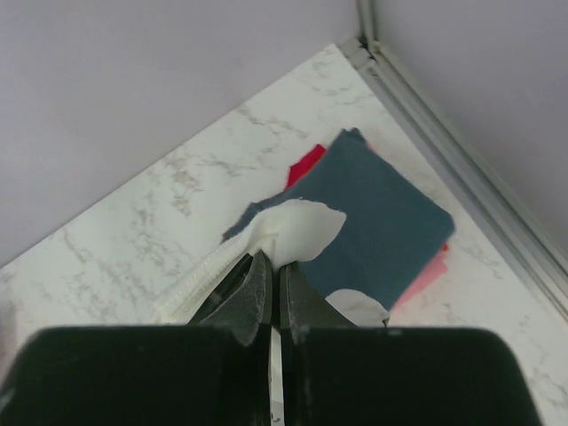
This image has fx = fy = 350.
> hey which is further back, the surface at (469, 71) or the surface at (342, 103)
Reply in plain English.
When the surface at (469, 71) and the surface at (342, 103) are compared by camera distance, the farther is the surface at (342, 103).
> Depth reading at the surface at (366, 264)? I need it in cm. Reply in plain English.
By my estimate, the surface at (366, 264) is 40.3 centimetres from the camera.
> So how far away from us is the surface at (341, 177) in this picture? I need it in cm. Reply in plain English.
Relative to the camera, the surface at (341, 177) sits at a depth of 43.5 centimetres.
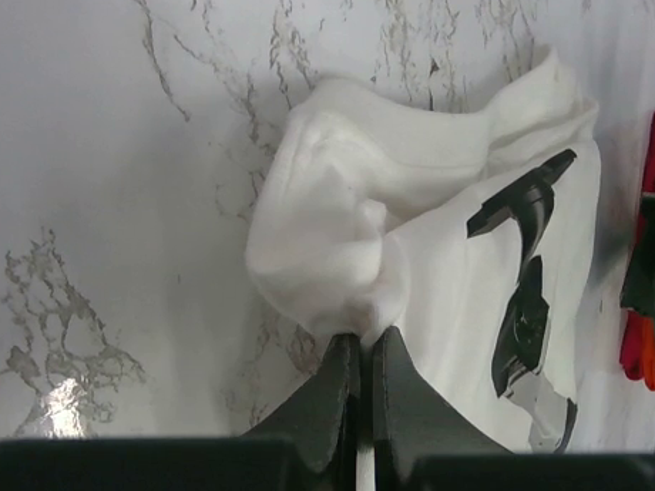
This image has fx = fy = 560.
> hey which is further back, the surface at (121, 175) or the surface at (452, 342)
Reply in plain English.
When the surface at (121, 175) and the surface at (452, 342) are compared by camera distance, the farther is the surface at (452, 342).
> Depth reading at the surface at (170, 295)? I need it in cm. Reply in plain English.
By my estimate, the surface at (170, 295) is 15.9 centimetres from the camera.
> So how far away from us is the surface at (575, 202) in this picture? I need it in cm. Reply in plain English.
Relative to the camera, the surface at (575, 202) sits at a depth of 27.5 centimetres.
